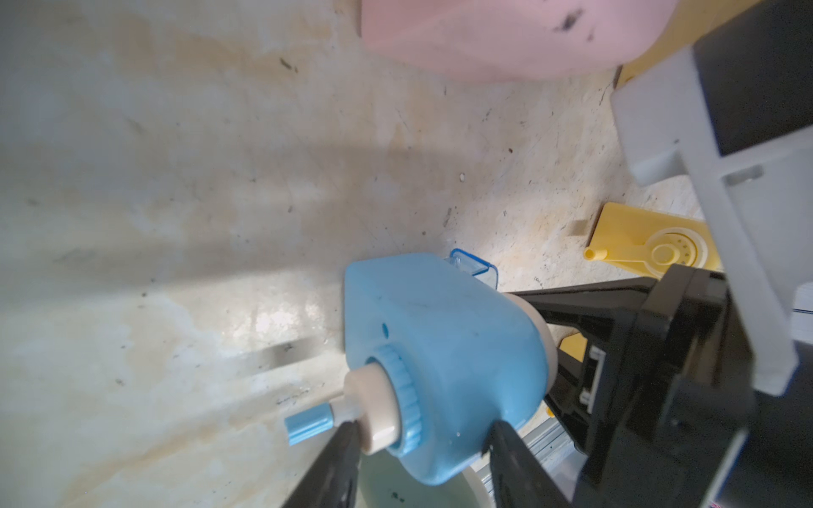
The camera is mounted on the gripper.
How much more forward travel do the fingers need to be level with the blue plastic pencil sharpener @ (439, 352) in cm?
0.7
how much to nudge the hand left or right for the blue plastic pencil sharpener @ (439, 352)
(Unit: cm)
right by 0.9
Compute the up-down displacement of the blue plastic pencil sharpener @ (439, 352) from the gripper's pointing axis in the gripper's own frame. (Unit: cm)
up by 2.3
